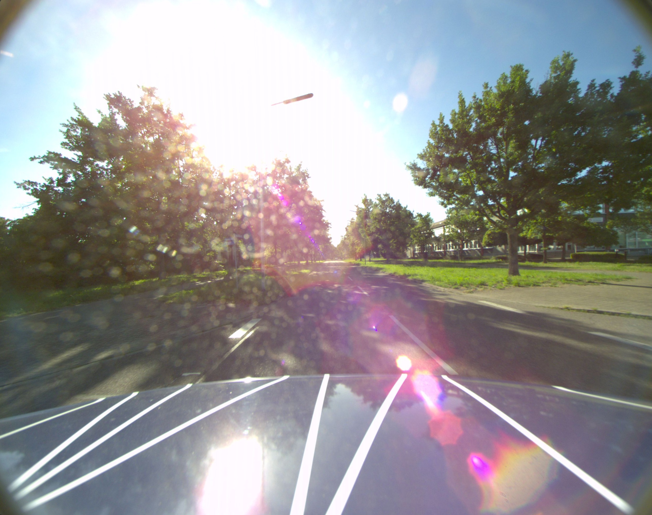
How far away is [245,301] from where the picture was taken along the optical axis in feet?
28.8

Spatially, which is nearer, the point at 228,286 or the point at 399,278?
the point at 228,286

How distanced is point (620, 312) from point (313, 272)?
21.7 m

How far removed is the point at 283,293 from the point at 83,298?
8.49m

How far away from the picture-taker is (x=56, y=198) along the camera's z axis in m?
11.4

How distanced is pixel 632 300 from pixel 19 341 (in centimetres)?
1659

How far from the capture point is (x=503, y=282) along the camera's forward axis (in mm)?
11380

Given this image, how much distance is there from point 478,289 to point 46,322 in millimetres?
15176

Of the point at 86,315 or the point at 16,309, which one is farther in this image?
the point at 16,309

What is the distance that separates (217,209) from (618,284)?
2261 centimetres

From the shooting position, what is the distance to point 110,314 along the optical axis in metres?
7.44

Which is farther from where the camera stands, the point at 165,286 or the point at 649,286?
the point at 165,286

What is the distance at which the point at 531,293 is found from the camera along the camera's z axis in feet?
29.1

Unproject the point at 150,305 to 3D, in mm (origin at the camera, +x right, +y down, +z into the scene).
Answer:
(-6794, 1756, 8786)

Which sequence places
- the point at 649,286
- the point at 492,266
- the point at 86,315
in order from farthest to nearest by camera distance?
the point at 492,266, the point at 649,286, the point at 86,315

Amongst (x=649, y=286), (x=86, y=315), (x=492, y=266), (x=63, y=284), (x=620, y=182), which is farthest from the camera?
(x=492, y=266)

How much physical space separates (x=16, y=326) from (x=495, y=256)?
152ft

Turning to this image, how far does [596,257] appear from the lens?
877 inches

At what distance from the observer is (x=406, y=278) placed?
15324 millimetres

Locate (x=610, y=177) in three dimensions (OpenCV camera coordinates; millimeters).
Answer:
(10362, -3033, 8388)

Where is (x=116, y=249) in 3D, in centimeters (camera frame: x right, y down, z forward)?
(-1525, -77, 1654)

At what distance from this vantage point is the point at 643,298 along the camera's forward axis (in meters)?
7.33

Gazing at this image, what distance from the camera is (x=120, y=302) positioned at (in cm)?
970
